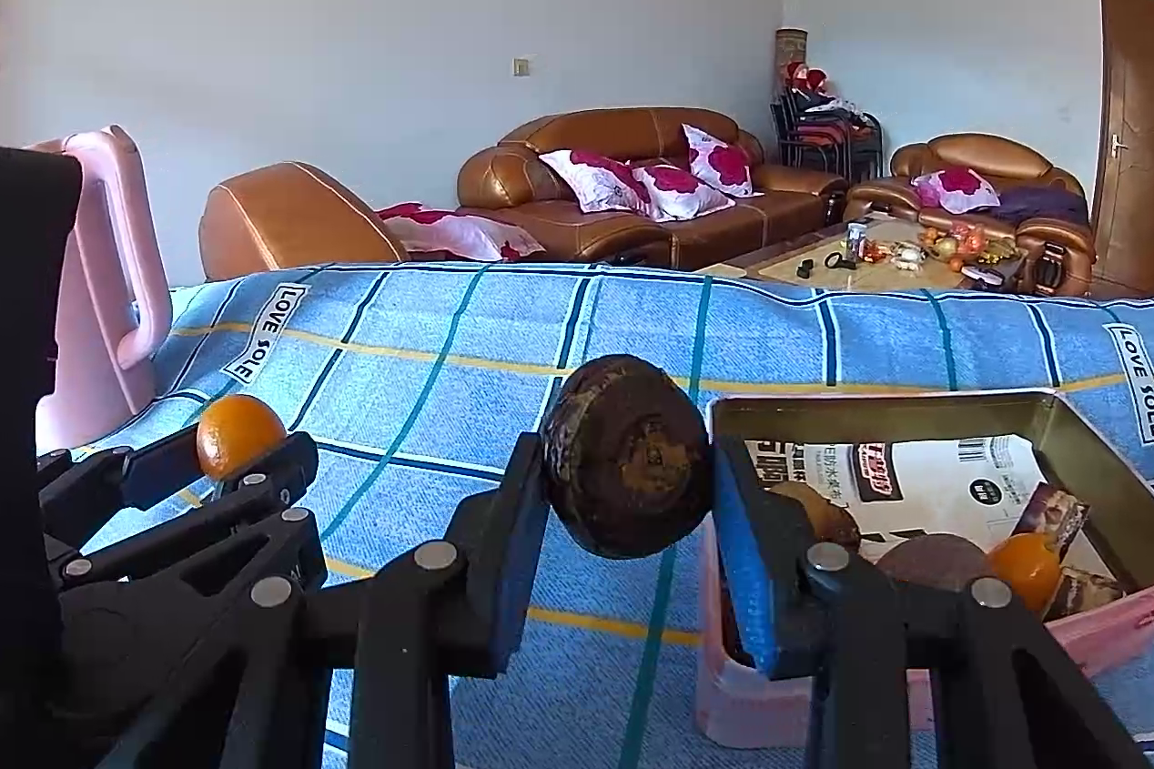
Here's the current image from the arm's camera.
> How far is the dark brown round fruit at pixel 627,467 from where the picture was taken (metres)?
0.105 m
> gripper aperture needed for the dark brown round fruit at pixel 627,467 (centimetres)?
3.3 cm
